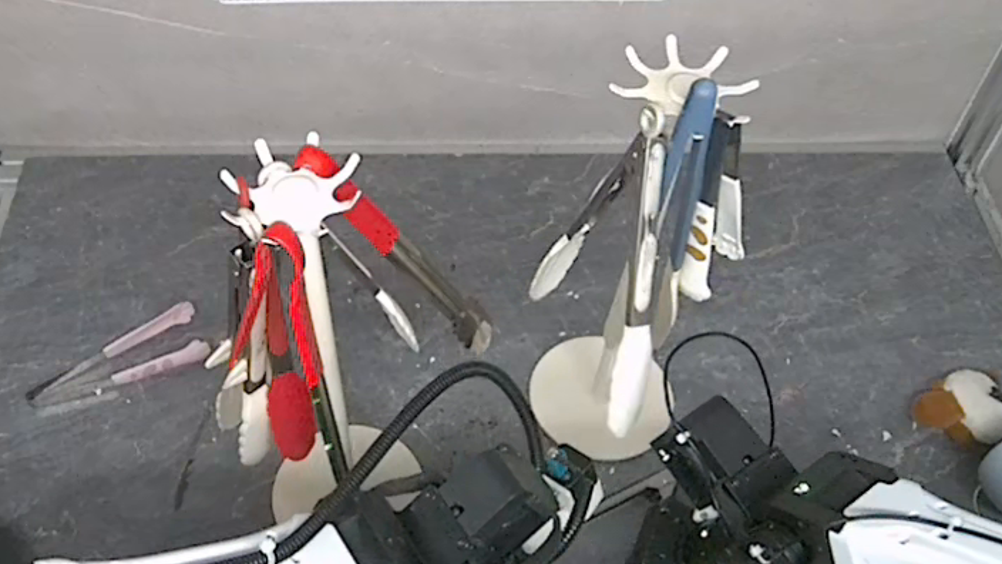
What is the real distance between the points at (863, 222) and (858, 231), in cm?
1.3
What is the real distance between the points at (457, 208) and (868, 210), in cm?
46.8
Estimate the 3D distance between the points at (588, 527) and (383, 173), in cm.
48.7
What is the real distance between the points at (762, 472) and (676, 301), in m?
0.159
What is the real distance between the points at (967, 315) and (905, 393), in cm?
13.5
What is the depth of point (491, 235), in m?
1.160
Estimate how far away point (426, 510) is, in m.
0.649
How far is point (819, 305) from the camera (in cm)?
109.7
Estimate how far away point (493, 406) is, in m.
1.015
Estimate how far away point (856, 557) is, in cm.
59.5
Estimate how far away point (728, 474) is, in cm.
69.4
